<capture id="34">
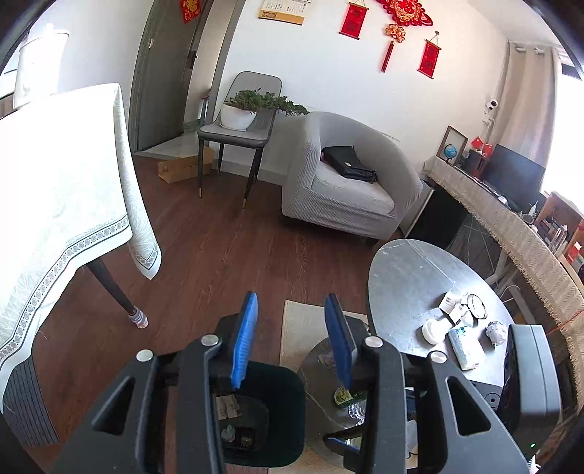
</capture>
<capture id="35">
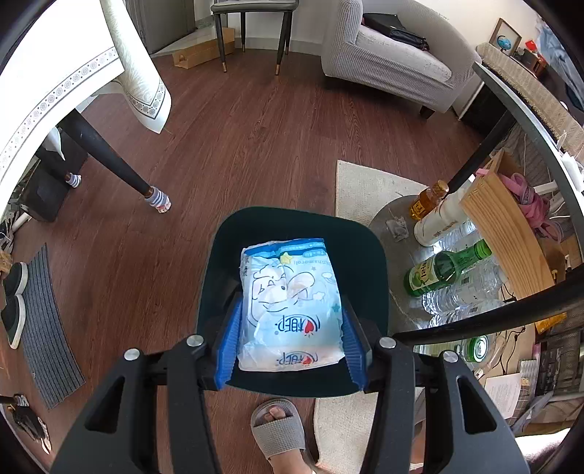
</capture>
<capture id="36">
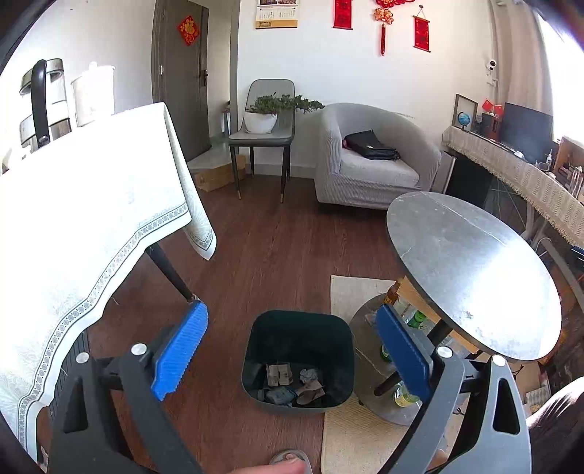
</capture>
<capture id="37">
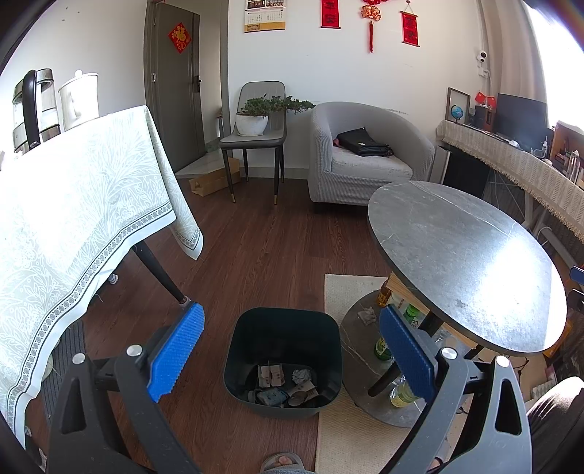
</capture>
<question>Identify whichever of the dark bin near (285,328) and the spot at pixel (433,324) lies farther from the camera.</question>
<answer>the dark bin near (285,328)</answer>
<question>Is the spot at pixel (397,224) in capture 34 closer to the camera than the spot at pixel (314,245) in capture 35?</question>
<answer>no</answer>
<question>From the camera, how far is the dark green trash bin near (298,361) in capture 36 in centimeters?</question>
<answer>64.5 cm</answer>
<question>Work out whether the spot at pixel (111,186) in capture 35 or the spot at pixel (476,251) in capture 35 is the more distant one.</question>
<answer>the spot at pixel (111,186) in capture 35</answer>
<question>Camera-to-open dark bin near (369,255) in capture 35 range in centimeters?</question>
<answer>30.5 cm</answer>
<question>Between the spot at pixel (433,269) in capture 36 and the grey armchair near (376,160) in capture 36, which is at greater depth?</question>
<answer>the grey armchair near (376,160) in capture 36</answer>
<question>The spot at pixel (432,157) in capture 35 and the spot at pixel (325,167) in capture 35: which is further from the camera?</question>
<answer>the spot at pixel (432,157) in capture 35</answer>
